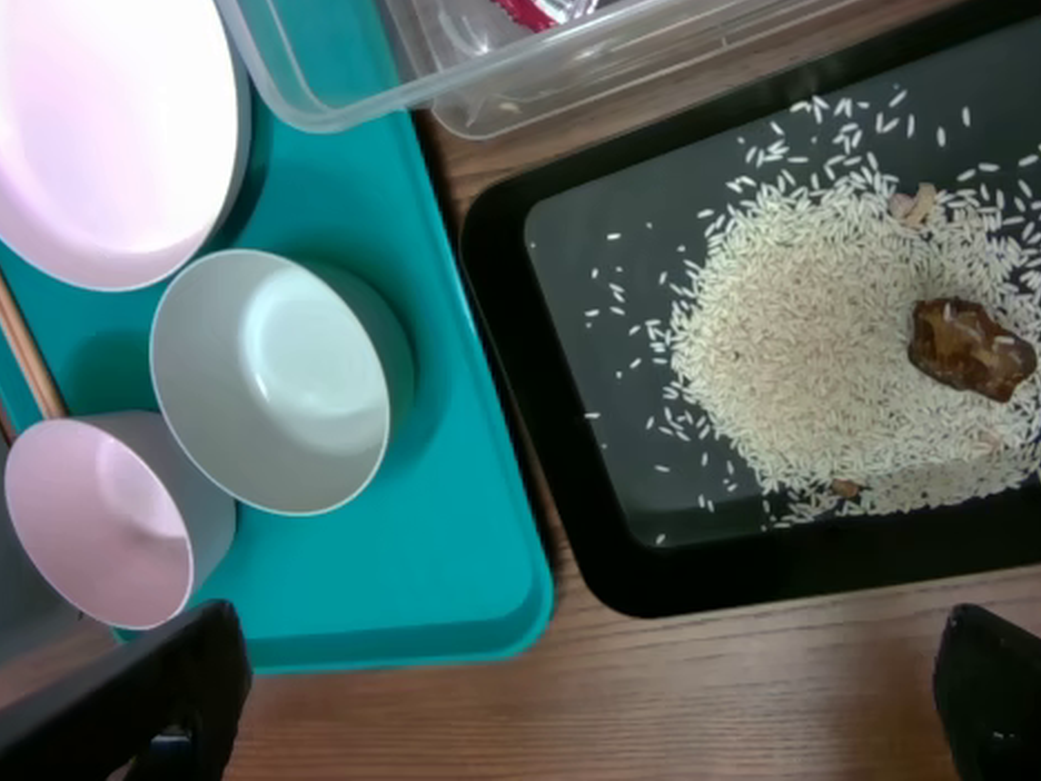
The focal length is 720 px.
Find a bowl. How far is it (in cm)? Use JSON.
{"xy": [279, 350], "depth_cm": 35.4}
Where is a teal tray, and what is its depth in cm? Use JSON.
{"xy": [394, 581], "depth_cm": 38.6}
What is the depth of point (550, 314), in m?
0.32
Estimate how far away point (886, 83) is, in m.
0.25
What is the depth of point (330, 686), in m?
0.43
